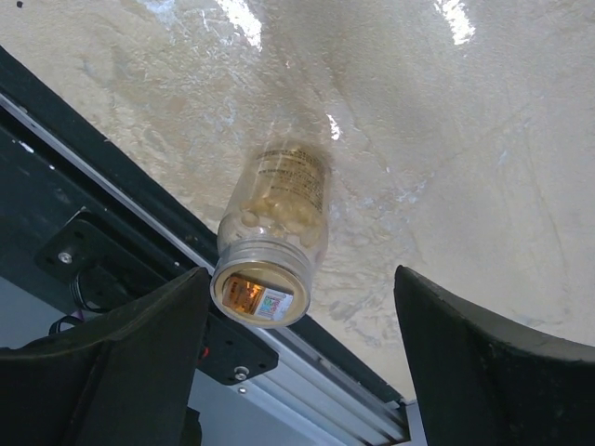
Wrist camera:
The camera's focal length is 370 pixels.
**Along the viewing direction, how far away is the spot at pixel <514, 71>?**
Maybe 173 millimeters.

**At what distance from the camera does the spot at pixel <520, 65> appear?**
Approximately 172 millimeters.

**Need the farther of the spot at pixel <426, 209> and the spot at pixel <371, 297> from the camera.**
I think the spot at pixel <371, 297>.

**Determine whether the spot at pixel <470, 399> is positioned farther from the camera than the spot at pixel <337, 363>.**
no

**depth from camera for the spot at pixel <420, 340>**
That's 112 millimeters.

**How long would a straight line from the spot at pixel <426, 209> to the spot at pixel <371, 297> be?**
That's roughly 87 millimeters.

